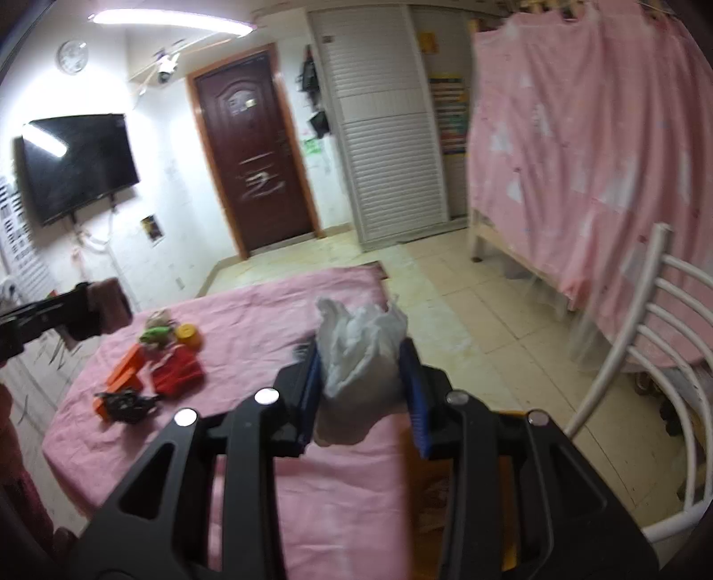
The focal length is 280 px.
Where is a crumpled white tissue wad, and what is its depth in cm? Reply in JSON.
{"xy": [357, 353], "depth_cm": 9.6}
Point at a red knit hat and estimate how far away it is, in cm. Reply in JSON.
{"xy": [178, 370], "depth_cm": 26.1}
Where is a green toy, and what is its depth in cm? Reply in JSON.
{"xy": [156, 333], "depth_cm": 30.6}
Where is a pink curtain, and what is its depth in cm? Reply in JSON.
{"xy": [579, 156], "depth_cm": 76.0}
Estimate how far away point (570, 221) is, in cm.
88.6
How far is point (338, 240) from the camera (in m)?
2.569
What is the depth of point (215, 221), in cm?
244.0
